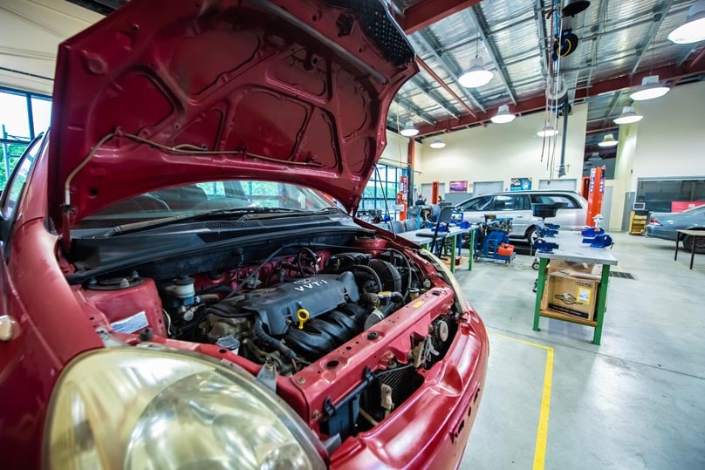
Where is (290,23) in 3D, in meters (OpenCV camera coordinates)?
(-0.22, -0.77, 1.06)

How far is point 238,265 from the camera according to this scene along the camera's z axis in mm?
1400

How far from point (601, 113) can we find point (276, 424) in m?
15.9

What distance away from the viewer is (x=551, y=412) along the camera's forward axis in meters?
1.78

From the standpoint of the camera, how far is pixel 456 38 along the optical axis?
19.0 ft

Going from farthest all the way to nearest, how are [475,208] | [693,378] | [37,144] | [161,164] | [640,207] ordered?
[640,207], [475,208], [693,378], [37,144], [161,164]

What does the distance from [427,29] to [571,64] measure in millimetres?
3939

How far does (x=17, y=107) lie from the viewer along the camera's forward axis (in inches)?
169

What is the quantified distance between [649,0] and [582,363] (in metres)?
6.28

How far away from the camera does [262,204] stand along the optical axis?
189cm

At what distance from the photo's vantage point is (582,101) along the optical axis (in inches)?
385

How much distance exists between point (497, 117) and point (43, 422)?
359 inches

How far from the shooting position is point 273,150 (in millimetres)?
1507

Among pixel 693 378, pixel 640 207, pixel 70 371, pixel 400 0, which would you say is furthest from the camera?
pixel 640 207

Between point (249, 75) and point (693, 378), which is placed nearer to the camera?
point (249, 75)

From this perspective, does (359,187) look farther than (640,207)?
No

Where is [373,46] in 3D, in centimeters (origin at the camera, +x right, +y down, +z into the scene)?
(9, -83, 129)

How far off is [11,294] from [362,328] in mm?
1067

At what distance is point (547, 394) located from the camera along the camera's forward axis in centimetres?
194

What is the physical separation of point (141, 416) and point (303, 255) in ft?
3.98

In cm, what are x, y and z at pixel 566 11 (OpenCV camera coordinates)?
(208, -217, 283)

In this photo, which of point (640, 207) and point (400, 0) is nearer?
point (400, 0)

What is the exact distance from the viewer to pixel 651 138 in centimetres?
1046
